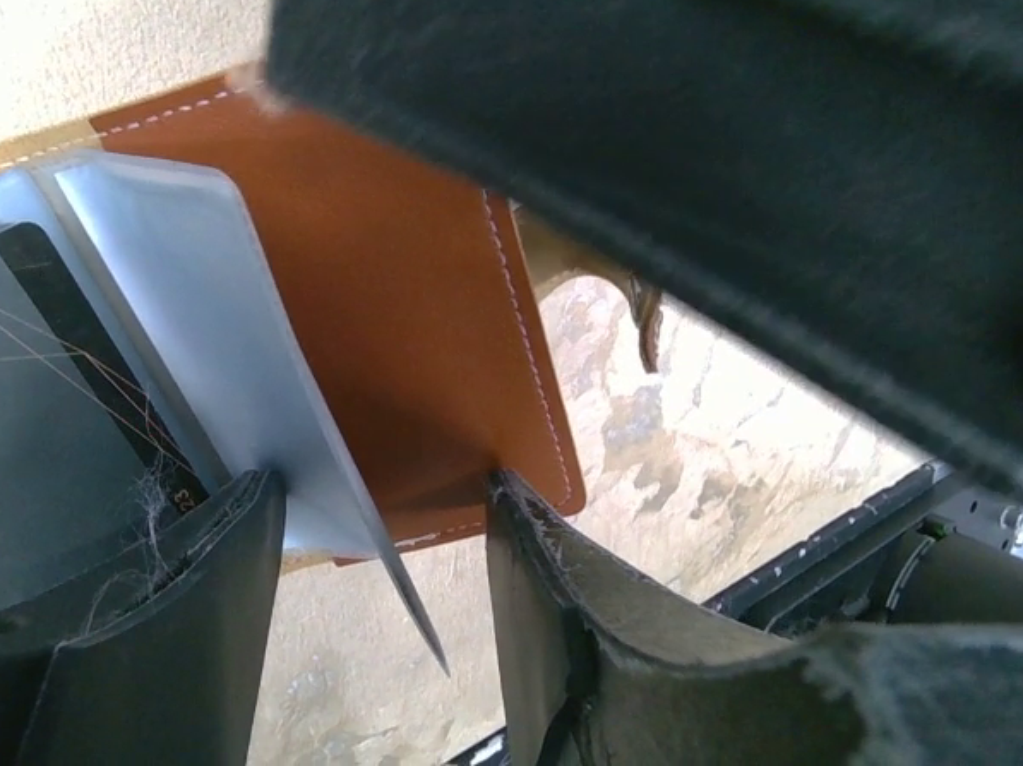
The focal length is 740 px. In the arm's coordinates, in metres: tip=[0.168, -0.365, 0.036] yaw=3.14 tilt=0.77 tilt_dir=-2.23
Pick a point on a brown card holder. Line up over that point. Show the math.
Brown card holder: at (391, 244)
Going straight down, the gripper lands at: (382, 486)
Error right in the image ≈ -0.005 m
Error up in the image ≈ 0.049 m
Image right, in the arm's axes = (cos(yaw), sin(yaw)) = (cos(3.14), sin(3.14)) = (-1.000, 0.002)
Image up, in the arm's axes = (-sin(yaw), cos(yaw)) = (-0.002, -1.000)
Move = error right · image right + error up · image up = -0.005 · (-1.000, 0.002) + 0.049 · (-0.002, -1.000) = (0.005, -0.049) m
Goal = tip + move = (0.168, -0.365) + (0.005, -0.049) = (0.173, -0.414) m
Length of the move = √(0.005² + (-0.049)²) = 0.049 m
Lined up before moving (within 0.02 m)? 0.049 ≥ 0.02, so no
